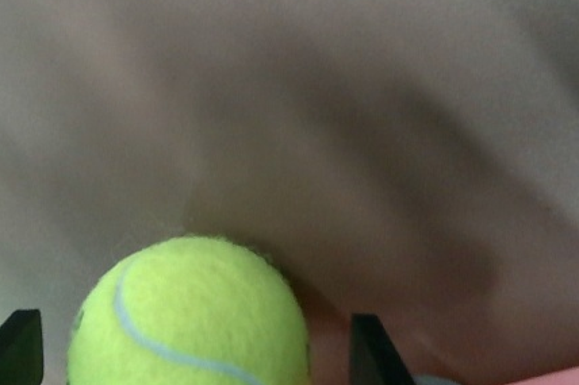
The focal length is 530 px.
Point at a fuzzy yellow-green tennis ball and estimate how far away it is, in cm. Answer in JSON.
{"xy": [188, 350], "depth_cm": 11.9}
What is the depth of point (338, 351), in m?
0.166
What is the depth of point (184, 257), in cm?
13.6
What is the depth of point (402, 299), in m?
0.150
